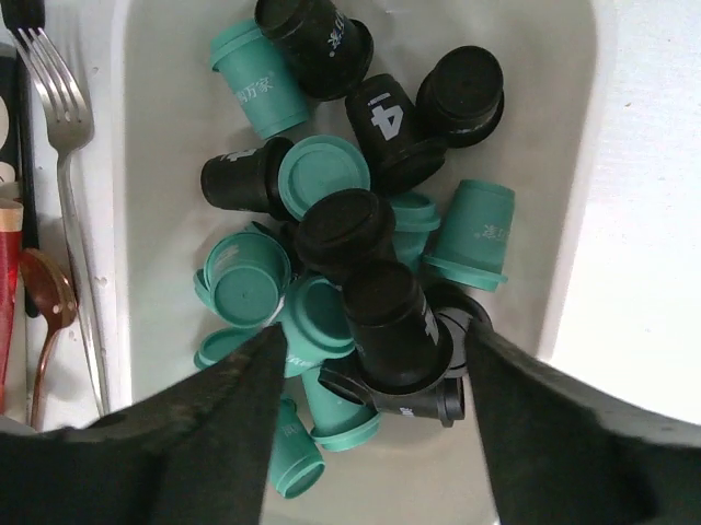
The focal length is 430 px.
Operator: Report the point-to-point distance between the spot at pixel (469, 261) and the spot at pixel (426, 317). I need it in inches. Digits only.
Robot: 1.6
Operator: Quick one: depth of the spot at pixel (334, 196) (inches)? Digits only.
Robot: 5.8
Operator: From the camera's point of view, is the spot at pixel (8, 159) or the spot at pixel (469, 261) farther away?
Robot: spot at pixel (8, 159)
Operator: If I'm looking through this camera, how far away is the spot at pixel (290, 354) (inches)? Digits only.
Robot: 6.9
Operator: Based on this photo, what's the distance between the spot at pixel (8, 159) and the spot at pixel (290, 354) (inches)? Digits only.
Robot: 7.4
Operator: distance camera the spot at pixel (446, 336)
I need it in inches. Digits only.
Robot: 6.0
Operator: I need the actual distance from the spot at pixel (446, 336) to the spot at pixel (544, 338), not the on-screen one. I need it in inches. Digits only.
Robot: 1.3
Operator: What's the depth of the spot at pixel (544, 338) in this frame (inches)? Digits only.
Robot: 5.7
